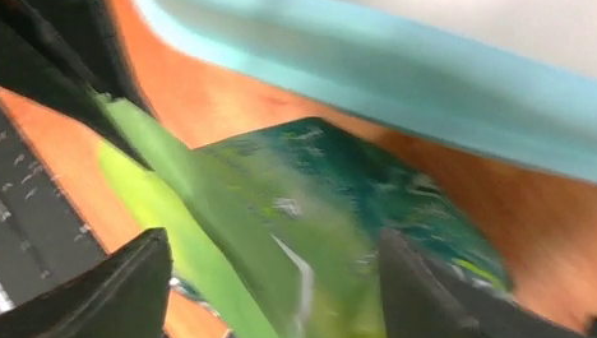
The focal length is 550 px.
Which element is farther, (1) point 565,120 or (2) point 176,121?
(2) point 176,121

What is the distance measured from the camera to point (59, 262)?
1.636ft

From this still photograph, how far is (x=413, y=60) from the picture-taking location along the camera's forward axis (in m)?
0.250

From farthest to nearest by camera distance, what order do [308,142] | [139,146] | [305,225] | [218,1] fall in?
[308,142] > [218,1] > [305,225] > [139,146]

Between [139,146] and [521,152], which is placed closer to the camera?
[139,146]

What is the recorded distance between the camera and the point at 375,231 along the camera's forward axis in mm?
266

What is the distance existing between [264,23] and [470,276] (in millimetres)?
155

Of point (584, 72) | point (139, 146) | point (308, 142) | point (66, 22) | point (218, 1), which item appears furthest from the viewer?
point (584, 72)

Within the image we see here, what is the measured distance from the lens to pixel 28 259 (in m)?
0.509

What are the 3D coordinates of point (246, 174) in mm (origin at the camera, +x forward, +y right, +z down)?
(264, -25, 3)

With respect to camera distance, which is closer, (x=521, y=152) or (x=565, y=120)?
(x=565, y=120)

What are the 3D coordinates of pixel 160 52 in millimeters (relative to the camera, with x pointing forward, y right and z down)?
(474, -121, -101)

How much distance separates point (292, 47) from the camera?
289 mm

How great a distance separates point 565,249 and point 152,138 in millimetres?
311

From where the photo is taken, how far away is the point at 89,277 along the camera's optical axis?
10.5 centimetres

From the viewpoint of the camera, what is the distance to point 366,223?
0.268m

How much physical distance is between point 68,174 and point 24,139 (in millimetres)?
60

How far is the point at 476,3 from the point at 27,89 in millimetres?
330

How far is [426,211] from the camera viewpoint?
299 mm

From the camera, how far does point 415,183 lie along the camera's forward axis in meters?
0.325

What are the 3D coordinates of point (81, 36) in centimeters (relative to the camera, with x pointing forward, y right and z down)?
(14.3, -5.8, -3.5)

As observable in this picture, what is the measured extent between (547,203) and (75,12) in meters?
0.337

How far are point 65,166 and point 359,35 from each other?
35.5cm
